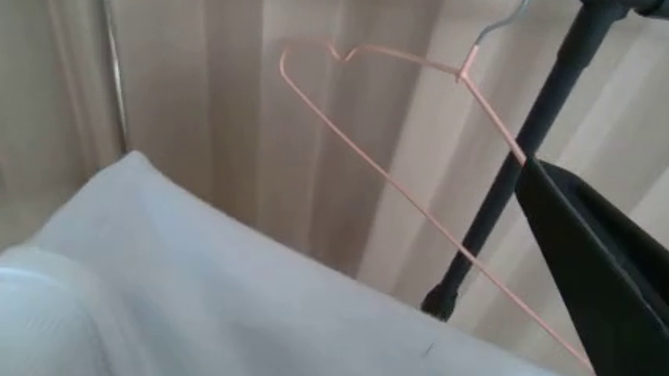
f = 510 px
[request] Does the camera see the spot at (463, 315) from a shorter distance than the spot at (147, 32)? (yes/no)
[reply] no
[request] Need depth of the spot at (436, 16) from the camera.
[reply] 23 inches
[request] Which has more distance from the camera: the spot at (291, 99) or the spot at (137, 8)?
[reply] the spot at (291, 99)
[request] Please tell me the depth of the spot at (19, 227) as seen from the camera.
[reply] 33 inches
